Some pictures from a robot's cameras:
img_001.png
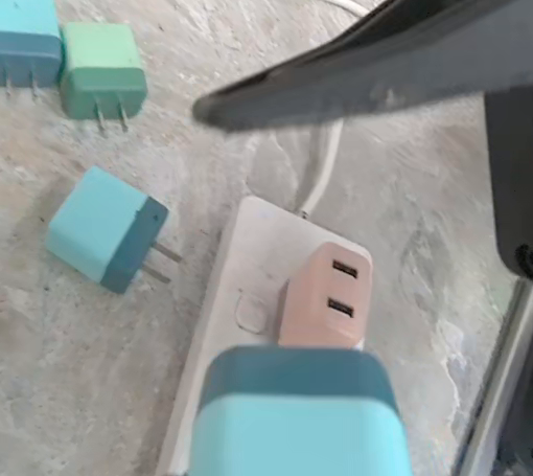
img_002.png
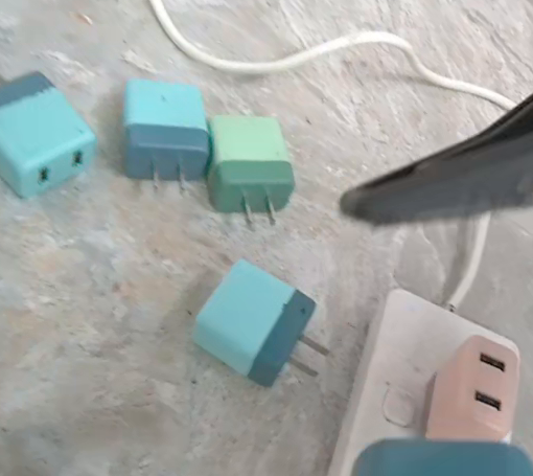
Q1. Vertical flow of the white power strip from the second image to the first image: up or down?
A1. up

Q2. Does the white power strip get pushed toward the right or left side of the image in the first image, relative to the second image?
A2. left

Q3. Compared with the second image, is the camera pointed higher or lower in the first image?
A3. lower

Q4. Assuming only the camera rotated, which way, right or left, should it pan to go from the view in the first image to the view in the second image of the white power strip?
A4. left

